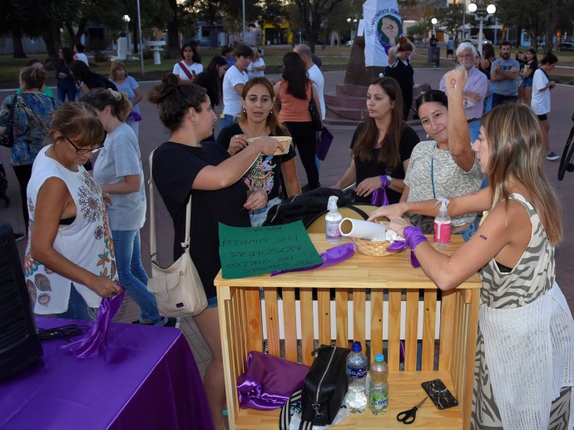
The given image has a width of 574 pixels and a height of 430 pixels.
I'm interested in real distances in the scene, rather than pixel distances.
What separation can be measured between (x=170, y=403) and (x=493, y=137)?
1.66 m

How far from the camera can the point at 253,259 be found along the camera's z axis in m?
2.36

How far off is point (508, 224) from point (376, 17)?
1122 centimetres

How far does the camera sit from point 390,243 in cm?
243

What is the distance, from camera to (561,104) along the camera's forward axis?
16797 mm

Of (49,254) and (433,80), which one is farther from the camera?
(433,80)

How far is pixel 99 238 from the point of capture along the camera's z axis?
305cm

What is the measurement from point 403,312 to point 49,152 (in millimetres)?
2055

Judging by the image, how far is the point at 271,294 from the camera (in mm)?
2881

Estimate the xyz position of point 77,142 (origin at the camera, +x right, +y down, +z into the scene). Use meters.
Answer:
(-1.08, -0.37, 2.80)

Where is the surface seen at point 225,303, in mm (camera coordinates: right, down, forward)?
(-267, 389, 2369)

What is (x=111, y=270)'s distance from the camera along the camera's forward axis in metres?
3.19

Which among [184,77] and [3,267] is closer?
[3,267]

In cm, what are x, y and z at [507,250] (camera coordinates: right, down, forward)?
(86, 14, 213)

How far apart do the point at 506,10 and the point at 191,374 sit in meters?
59.9

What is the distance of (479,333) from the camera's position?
2.39m

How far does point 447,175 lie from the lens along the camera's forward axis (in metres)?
3.25

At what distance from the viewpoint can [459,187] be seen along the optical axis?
3248mm

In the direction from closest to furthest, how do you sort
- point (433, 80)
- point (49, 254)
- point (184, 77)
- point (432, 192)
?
point (49, 254) → point (432, 192) → point (184, 77) → point (433, 80)

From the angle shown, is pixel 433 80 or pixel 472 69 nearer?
pixel 472 69

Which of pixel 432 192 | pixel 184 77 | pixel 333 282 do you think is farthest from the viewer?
pixel 184 77

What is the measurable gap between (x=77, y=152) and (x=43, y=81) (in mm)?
3639

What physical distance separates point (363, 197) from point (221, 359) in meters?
1.70
